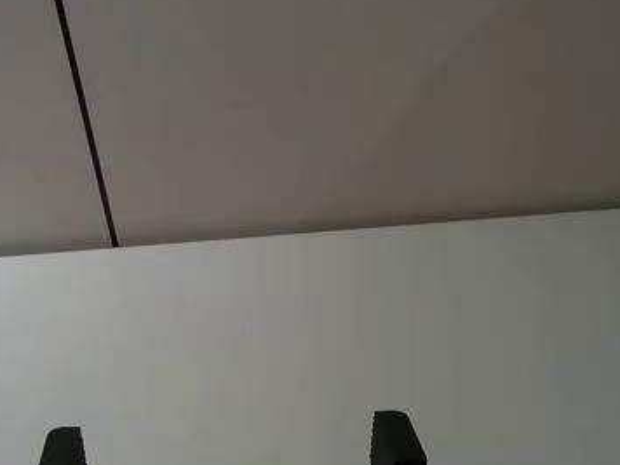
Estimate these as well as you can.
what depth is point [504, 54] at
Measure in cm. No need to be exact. 44
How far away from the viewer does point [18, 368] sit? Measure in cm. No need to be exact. 40
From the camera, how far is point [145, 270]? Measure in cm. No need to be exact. 47
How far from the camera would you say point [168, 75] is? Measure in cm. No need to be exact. 43
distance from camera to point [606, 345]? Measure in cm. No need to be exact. 42
